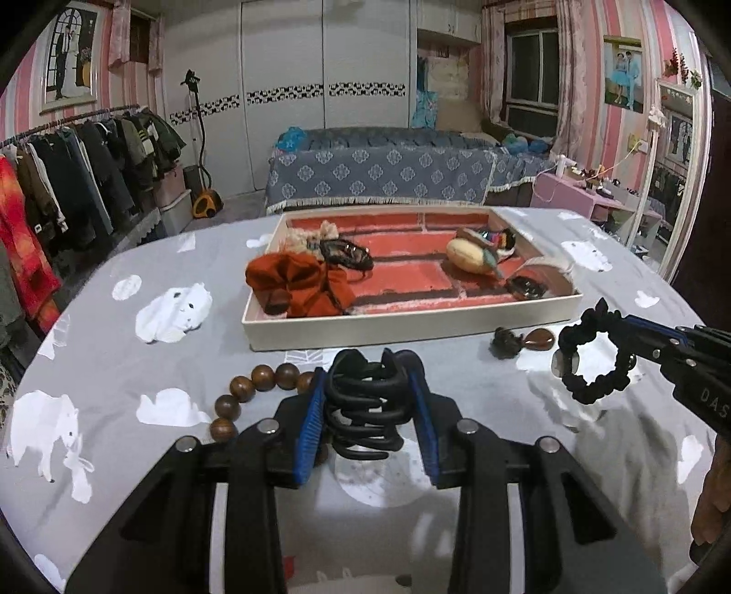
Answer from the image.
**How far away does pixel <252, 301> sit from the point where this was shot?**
Around 23.7 centimetres

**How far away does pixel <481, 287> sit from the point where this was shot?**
Around 29.5 centimetres

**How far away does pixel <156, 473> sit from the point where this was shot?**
Around 4.6 centimetres

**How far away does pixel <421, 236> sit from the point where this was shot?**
Around 39.2 centimetres

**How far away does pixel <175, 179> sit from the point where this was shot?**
Around 212.4 centimetres

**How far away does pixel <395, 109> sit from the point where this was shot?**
Around 278.4 centimetres

